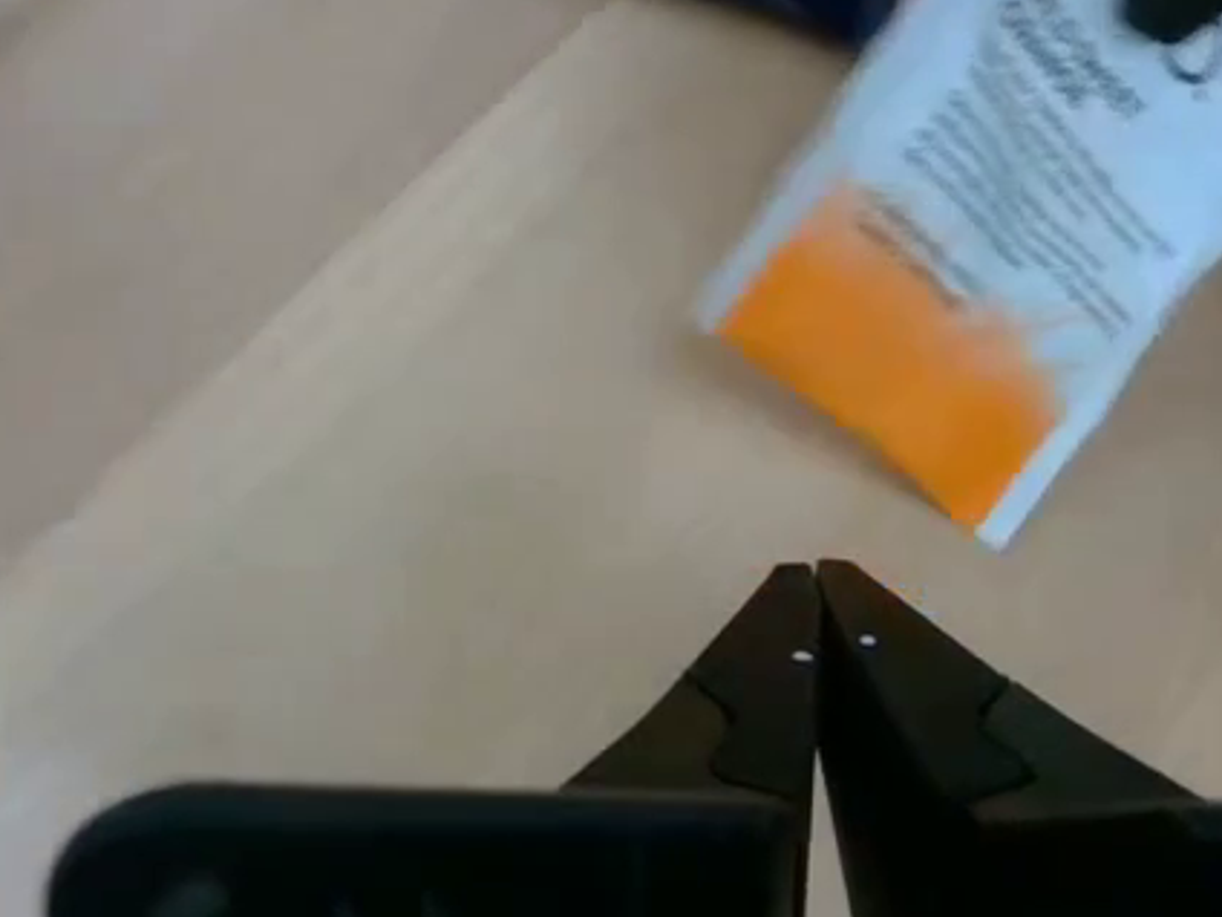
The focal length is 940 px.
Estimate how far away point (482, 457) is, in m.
0.126
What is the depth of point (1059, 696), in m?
0.142
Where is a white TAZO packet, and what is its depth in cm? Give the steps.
Position in the image: (1047, 160)
Edge pixels: (845, 422), (1134, 36)
Span in the image = √((1134 - 845)² + (422 - 36)²) = 482 px
True span ≈ 6.1 cm
Depth = focal length × true span / span in the image = 940 × 6.1 / 482 = 11.9 cm
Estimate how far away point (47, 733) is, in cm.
11.1
